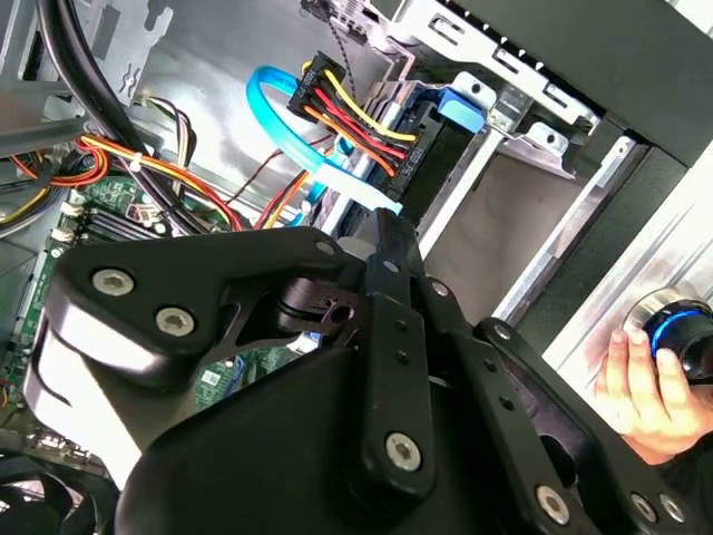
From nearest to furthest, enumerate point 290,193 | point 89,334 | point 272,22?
point 89,334
point 290,193
point 272,22

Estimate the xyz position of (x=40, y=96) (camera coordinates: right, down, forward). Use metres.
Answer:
(-0.160, -0.086, 0.222)

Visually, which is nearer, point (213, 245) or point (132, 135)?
point (213, 245)

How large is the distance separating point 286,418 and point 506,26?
0.450ft

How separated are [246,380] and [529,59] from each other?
0.280 metres

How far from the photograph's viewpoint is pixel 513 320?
0.184 metres

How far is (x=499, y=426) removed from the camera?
0.076 metres

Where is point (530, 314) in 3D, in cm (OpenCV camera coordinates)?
(7.2, 2.0, 18.0)

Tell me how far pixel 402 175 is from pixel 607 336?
0.336 metres

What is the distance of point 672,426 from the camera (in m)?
0.359

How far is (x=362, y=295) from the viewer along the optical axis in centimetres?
10.8

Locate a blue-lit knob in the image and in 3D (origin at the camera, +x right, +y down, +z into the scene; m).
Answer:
(683,334), at (0.270, 0.058, 0.359)

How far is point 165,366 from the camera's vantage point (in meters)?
0.067

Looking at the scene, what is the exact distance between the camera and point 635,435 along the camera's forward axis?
38.4 centimetres

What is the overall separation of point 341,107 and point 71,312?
5.01 inches

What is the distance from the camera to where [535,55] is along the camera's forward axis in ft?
0.474

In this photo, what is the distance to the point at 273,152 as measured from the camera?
1.048 ft

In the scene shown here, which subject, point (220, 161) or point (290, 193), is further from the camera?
point (220, 161)

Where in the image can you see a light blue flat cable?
(291, 136)
